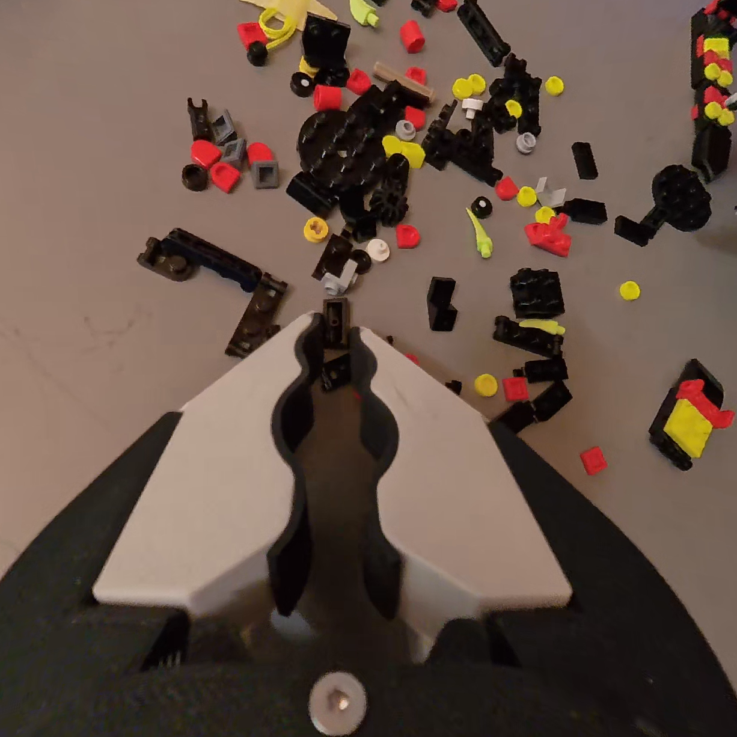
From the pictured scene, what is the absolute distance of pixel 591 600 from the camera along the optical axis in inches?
2.56

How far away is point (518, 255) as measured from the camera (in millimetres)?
190

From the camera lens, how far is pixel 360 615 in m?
0.14

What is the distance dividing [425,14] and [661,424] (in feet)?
0.61

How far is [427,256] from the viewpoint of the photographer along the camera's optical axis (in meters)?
0.17

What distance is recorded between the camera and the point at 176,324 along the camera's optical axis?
137mm

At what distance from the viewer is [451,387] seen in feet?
0.53

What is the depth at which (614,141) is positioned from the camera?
0.23 metres

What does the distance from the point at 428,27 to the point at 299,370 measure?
0.557 ft

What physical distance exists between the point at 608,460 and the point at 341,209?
0.438ft

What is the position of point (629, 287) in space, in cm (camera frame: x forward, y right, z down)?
(20.4, 10.6, -3.3)

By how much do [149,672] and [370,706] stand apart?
24 millimetres

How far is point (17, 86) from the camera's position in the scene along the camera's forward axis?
0.444 feet

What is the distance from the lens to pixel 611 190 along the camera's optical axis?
0.22 metres

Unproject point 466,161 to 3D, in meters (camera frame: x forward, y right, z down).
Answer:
(0.184, 0.036, -0.077)

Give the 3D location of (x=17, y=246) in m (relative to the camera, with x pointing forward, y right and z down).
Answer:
(0.126, -0.095, -0.033)

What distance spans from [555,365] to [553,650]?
0.13 metres
